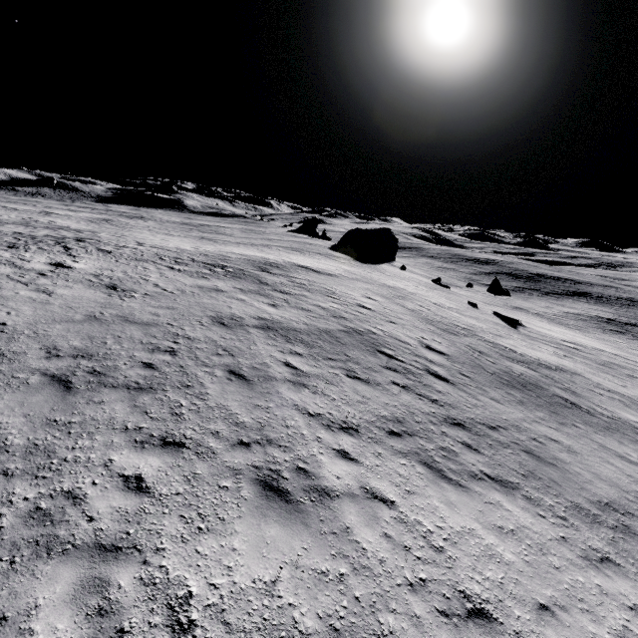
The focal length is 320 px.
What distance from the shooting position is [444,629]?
4.40 meters

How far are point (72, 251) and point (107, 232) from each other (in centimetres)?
2255

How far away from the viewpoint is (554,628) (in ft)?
16.2

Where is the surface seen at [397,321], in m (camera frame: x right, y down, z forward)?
(4.65, 0.15, 18.94)

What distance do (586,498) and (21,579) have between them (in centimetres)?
1172

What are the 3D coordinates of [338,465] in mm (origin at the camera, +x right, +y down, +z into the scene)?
(416, 3126, 6828)

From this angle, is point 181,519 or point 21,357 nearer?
point 181,519

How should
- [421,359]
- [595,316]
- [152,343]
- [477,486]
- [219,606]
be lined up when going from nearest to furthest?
[219,606]
[477,486]
[152,343]
[421,359]
[595,316]

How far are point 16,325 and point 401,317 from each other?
17622 mm

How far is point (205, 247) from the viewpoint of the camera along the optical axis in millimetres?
33500

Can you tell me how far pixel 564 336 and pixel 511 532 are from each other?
1433 inches

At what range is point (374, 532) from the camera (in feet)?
18.0

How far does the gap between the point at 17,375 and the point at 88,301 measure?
5695 mm

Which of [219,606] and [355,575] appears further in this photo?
[355,575]

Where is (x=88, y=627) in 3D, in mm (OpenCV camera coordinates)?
(-2565, 3429, 3545)

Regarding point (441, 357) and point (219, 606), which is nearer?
point (219, 606)

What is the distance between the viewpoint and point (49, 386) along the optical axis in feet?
24.0

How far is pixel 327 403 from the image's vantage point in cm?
904

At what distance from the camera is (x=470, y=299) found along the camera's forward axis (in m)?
44.4

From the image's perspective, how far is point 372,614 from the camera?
4.31 m

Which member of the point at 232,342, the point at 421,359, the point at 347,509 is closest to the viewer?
the point at 347,509

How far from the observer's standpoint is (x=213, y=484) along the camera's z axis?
5.70 m

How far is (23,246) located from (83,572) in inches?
908
